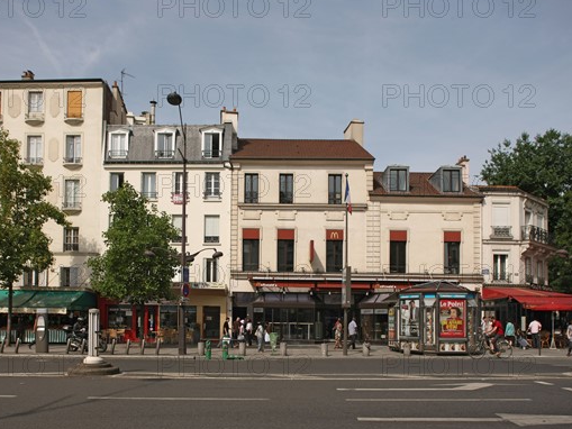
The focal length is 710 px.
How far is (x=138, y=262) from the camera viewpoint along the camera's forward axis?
3590 cm

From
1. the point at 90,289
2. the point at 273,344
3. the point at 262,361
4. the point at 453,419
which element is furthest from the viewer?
the point at 90,289

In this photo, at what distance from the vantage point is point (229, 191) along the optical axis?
139 ft

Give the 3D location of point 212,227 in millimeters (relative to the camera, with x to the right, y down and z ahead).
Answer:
(-4404, 779, 42397)

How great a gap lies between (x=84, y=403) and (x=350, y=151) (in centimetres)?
3282

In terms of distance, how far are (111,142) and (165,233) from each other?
8900 millimetres

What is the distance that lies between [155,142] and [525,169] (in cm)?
2798

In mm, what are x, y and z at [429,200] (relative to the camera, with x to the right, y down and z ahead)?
(8639, -843, 42620)

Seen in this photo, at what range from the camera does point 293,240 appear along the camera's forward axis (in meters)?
42.0

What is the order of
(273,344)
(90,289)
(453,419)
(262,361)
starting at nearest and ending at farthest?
1. (453,419)
2. (262,361)
3. (273,344)
4. (90,289)

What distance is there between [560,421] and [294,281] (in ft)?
97.9

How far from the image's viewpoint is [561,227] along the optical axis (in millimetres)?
50214

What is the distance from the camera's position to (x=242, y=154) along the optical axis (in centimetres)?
4277

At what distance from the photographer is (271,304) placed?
40198 mm

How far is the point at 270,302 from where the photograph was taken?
4032 cm

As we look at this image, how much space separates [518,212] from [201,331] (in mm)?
20447

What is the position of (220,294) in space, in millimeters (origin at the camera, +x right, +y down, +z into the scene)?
(-3852, 4747, 41558)

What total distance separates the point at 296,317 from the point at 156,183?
11.6m

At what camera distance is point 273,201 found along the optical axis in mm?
42278

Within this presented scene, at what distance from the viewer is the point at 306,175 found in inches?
1670

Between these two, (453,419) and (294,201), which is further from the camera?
(294,201)

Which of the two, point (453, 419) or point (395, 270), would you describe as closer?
point (453, 419)

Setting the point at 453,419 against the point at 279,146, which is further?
the point at 279,146
